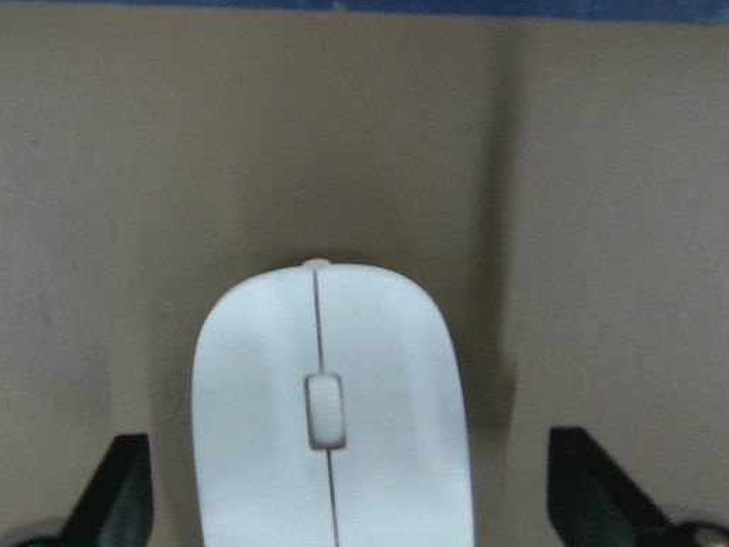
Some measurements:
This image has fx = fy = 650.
Q: Distance and direction, both horizontal and vertical, from the gripper's aim to the white mouse @ (327, 400)? Use cm.
A: 0.6 centimetres left, 2.1 centimetres up.
